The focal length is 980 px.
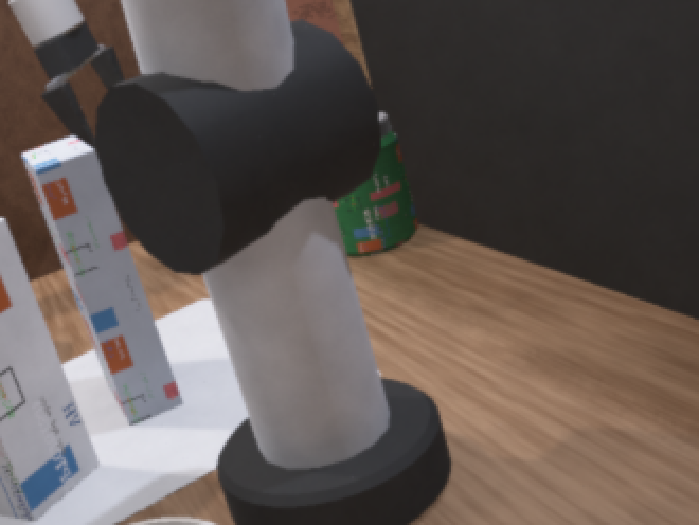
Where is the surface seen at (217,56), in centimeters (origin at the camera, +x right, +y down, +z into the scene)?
(-5.5, -8.5, 40.2)

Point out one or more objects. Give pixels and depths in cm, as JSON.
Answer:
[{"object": "box", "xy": [102, 278], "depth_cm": 61.2}]

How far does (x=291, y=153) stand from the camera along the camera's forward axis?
1.366 feet

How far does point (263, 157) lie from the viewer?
406 millimetres

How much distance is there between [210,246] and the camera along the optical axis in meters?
0.413

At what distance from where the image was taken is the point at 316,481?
460 mm

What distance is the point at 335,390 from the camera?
18.19 inches

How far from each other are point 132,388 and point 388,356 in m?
0.170

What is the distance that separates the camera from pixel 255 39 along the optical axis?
40.7 cm

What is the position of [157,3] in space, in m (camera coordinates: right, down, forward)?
(-0.079, -0.106, 0.395)

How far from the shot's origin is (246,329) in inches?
17.75

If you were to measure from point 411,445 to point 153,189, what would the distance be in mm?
172

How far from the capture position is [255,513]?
46.6cm
